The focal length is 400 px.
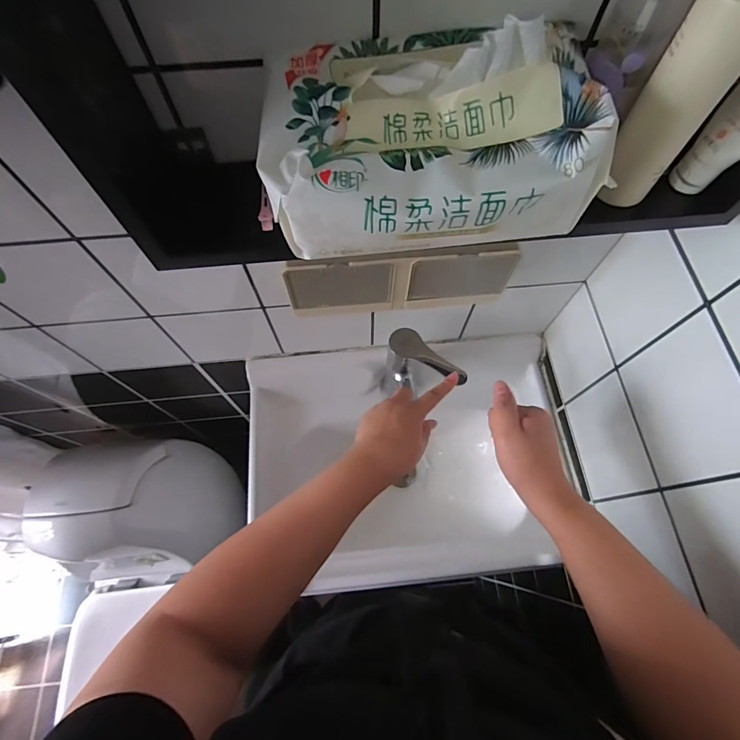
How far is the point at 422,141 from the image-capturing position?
26.5 centimetres

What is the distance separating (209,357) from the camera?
2.515ft

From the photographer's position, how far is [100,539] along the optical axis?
733mm

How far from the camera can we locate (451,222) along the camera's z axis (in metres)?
0.262

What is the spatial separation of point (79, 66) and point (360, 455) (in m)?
0.357

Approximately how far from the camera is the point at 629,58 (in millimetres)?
249

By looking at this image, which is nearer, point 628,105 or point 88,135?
point 88,135

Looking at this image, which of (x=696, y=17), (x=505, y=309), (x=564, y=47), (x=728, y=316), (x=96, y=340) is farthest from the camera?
(x=96, y=340)

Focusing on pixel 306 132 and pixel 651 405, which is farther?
pixel 651 405

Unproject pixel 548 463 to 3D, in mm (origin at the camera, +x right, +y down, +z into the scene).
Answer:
(171, 90, 386)

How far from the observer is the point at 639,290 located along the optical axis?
0.459 metres

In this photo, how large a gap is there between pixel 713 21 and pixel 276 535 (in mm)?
458

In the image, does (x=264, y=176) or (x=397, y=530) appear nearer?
(x=264, y=176)

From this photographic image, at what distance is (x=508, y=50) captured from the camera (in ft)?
0.768

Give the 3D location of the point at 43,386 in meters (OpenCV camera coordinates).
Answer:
(-0.919, 0.048, 1.134)

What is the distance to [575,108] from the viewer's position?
0.240m

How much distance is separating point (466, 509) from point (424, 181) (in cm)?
60.4

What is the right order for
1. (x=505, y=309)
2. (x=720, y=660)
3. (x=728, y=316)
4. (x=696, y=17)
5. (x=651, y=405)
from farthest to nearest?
(x=505, y=309), (x=651, y=405), (x=728, y=316), (x=720, y=660), (x=696, y=17)

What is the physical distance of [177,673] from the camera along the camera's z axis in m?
0.274

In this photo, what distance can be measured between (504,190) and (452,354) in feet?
1.763

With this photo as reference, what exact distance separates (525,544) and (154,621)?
1.709 feet

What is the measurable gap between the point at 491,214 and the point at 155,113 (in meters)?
0.252

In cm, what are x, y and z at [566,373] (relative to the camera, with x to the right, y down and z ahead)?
(30.8, 0.6, 63.0)
